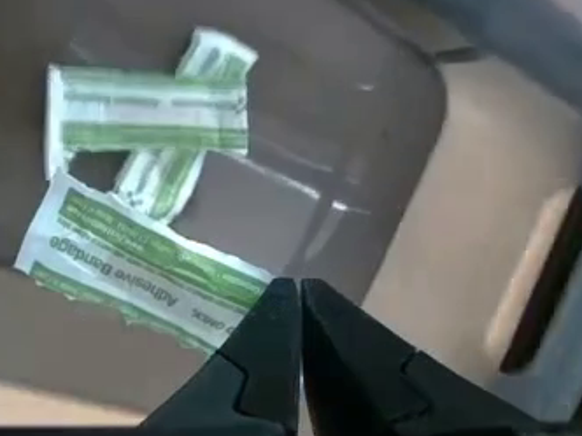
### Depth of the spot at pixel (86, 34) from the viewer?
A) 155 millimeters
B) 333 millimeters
A

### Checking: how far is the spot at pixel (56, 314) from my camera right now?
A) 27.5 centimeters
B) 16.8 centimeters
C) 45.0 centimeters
B

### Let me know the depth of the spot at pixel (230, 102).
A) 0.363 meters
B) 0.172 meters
B

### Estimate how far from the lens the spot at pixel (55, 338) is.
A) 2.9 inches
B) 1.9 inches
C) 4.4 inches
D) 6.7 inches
D

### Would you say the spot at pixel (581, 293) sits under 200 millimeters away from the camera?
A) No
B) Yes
A

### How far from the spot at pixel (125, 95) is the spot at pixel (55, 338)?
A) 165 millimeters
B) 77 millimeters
B

